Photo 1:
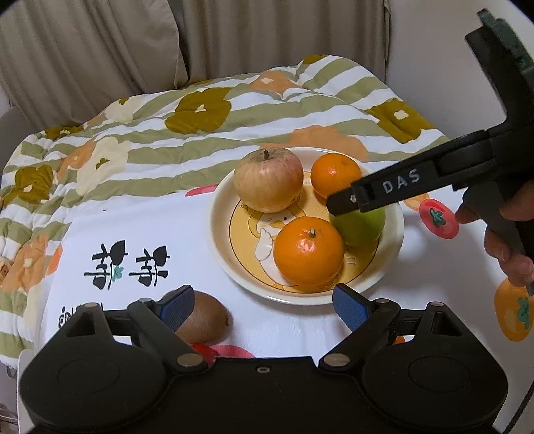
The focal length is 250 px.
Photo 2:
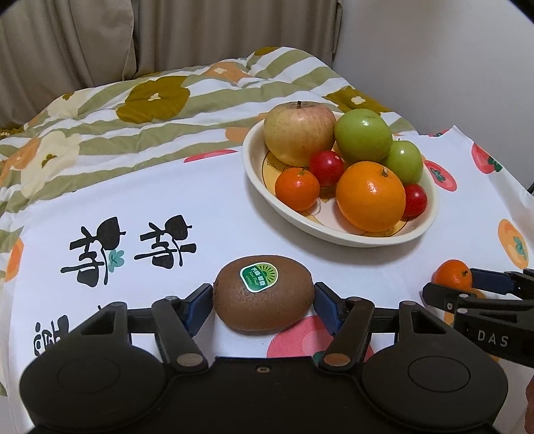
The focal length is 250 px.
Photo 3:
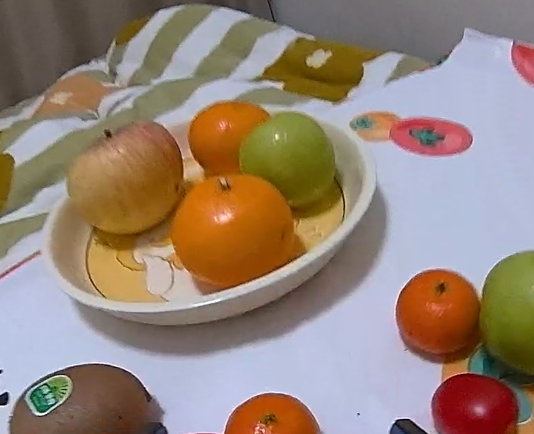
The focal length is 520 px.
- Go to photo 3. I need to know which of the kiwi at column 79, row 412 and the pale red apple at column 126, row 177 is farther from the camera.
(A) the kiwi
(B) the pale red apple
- (B) the pale red apple
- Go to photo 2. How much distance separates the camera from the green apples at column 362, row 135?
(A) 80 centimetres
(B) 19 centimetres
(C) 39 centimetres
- (B) 19 centimetres
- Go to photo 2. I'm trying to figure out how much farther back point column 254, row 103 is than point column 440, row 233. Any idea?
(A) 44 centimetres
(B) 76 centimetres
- (A) 44 centimetres
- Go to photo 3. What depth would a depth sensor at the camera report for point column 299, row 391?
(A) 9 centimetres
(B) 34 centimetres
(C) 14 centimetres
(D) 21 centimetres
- (D) 21 centimetres
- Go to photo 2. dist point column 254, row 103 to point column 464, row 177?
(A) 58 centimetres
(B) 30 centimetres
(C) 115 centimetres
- (A) 58 centimetres
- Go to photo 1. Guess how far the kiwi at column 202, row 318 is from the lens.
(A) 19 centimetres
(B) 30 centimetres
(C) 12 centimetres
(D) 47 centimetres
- (A) 19 centimetres
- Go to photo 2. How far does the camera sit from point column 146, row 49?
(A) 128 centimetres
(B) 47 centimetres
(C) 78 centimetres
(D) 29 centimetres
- (C) 78 centimetres
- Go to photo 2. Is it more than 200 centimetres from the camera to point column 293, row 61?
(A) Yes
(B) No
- (B) No
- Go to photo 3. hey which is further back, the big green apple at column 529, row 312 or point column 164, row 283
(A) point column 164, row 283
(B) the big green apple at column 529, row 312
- (A) point column 164, row 283
